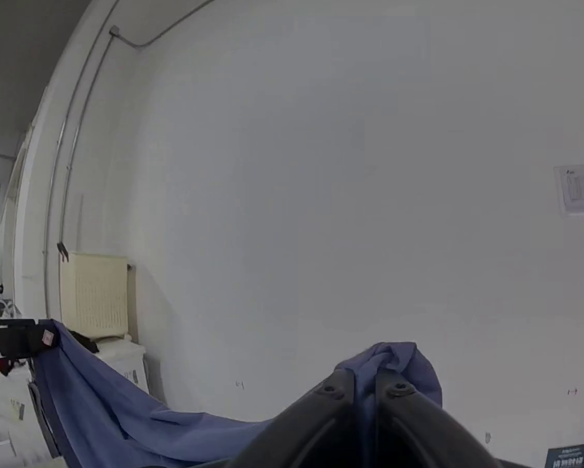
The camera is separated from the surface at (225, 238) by 49.7 inches.
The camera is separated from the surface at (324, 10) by 46.1 inches.
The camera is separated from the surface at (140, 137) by 72.2 inches.
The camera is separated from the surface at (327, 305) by 38.4 inches.
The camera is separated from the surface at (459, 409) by 27.5 inches.
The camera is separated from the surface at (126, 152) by 75.9 inches.
